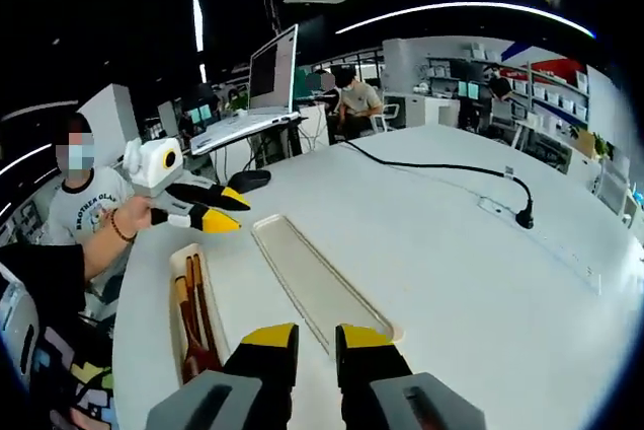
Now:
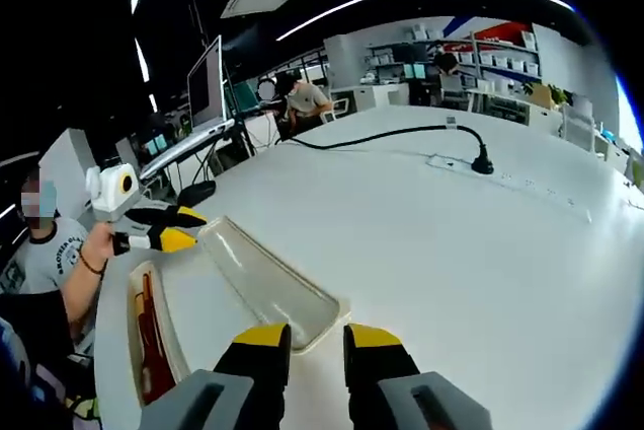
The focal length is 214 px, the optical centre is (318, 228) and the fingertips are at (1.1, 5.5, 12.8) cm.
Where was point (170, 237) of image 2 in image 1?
[213, 219]
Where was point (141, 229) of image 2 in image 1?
[182, 208]
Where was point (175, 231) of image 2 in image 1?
[218, 214]
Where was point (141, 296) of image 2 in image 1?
[183, 280]
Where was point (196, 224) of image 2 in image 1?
[241, 209]
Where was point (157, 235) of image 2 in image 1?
[199, 216]
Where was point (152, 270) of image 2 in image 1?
[198, 255]
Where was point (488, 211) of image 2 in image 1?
[522, 266]
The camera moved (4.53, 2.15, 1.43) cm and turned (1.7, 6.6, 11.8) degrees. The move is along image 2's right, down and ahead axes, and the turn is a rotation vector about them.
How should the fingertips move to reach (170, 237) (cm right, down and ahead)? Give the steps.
In image 1: (213, 219)
Lens distortion: too large to triangulate
Depth ~ 22.4 cm
Right of the camera ~ -18.7 cm
Down from the camera ~ 1.1 cm
From the fingertips = (right, down, depth) - fingertips = (-18.7, 1.1, 22.4) - (1.1, 5.5, 12.8) = (-19.8, -4.4, 9.6) cm
Is that point where the fingertips would close? no
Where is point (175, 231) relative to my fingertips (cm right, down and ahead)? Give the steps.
In image 1: (218, 214)
Lens distortion: too large to triangulate
Depth ~ 22.9 cm
Right of the camera ~ -18.1 cm
Down from the camera ~ 0.4 cm
From the fingertips = (right, down, depth) - fingertips = (-18.1, 0.4, 22.9) - (1.1, 5.5, 12.8) = (-19.2, -5.1, 10.1) cm
Is that point where the fingertips would close? no
